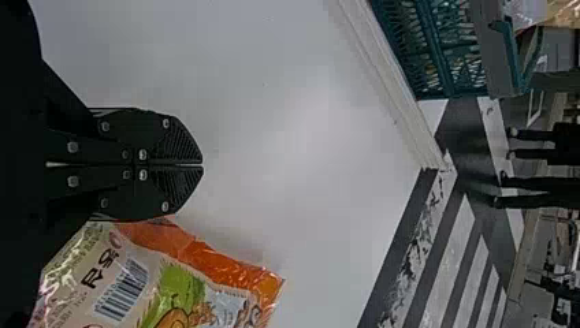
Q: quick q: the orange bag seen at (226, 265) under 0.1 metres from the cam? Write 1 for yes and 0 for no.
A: 0
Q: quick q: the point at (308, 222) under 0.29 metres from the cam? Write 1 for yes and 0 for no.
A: 0
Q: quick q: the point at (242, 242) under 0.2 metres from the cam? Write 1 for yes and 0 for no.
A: 0
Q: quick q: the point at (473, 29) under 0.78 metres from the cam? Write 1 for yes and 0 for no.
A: 1
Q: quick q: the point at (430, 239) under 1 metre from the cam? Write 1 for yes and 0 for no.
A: 0
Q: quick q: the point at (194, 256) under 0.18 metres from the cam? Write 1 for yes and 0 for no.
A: 0
